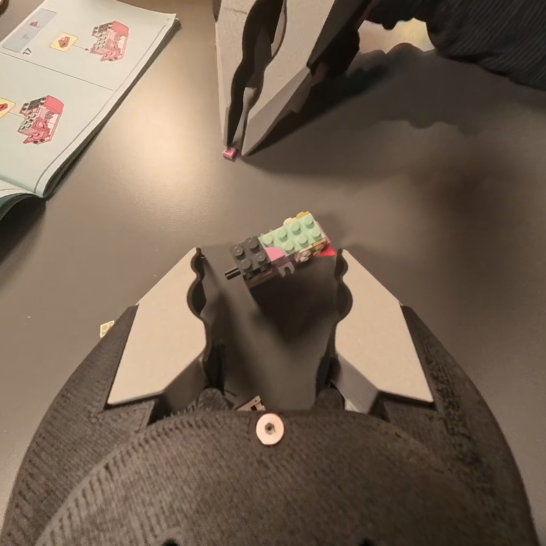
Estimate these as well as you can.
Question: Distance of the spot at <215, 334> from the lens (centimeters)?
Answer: 13.7

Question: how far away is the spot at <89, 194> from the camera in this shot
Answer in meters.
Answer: 0.160

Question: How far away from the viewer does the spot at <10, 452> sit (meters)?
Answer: 0.119

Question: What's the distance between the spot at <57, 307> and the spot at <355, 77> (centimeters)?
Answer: 28.0

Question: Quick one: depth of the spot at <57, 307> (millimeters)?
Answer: 139

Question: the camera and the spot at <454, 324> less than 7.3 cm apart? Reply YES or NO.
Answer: NO

